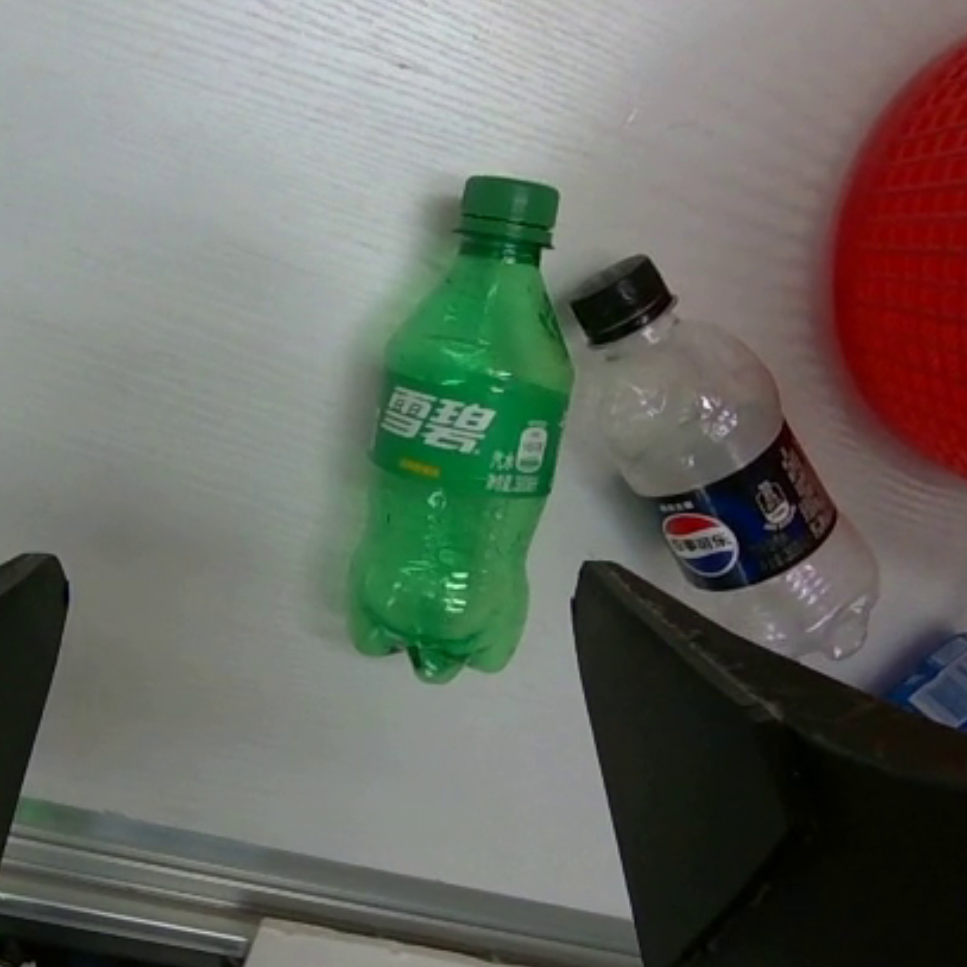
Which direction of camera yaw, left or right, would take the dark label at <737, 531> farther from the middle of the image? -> left
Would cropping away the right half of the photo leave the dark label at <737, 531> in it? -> no
